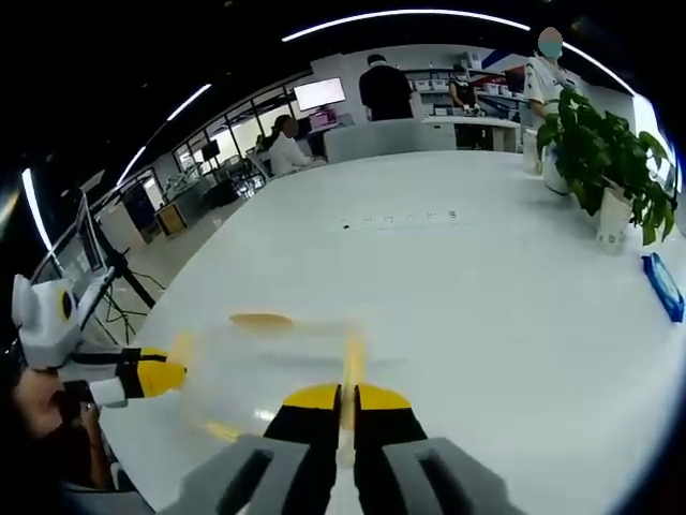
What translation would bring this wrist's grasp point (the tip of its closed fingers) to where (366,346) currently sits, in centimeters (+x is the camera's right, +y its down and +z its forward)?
(1.0, 1.8, 9.3)

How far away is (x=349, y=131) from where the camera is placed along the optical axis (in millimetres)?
845

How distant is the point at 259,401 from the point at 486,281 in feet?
0.941

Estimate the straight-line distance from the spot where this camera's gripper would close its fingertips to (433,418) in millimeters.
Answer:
92

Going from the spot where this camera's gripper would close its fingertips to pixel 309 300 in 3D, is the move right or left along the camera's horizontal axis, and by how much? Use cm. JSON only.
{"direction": "left", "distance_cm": 5.7}

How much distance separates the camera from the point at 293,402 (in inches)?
3.23

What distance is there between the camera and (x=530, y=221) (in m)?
0.285

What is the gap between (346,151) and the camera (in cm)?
90.5

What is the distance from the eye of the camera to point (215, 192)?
388.9 cm

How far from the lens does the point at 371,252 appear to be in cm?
32.8

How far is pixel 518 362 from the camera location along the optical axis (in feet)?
0.511

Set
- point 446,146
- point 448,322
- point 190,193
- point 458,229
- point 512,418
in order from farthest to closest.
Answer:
point 190,193, point 446,146, point 458,229, point 448,322, point 512,418

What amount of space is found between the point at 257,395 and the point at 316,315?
0.382ft

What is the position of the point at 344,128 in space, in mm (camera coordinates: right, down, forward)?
(-3, -636, 843)

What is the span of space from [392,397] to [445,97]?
4.747 meters

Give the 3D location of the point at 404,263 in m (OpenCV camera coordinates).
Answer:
(0.079, -0.014, 0.293)

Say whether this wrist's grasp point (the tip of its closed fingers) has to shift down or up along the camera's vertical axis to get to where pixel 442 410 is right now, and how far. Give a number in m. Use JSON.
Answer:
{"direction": "down", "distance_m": 0.059}

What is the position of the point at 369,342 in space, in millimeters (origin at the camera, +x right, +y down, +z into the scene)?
(24, 70, 222)

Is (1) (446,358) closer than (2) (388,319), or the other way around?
(1) (446,358)

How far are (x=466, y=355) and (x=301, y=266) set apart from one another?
0.263 metres

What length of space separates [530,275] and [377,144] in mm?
848

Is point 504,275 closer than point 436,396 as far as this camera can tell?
No

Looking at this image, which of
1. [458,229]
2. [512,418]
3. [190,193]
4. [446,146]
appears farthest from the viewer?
[190,193]

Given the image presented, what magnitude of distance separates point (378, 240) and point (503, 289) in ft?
0.641

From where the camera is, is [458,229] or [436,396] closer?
[436,396]

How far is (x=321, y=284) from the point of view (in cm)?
30.5

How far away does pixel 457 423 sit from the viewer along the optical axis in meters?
0.139
